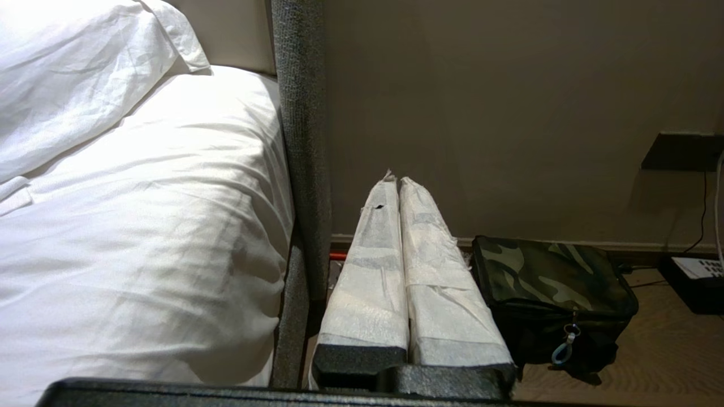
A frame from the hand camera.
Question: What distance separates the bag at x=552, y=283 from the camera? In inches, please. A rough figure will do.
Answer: Roughly 30in.

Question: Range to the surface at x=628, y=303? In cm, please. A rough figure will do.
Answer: Roughly 74cm.

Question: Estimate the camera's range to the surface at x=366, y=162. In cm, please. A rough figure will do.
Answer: Roughly 87cm.

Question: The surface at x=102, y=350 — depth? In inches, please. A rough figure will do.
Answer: Roughly 8in.

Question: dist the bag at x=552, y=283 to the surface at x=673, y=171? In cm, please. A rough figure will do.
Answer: Roughly 43cm.

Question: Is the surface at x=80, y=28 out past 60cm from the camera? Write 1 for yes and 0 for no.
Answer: 0

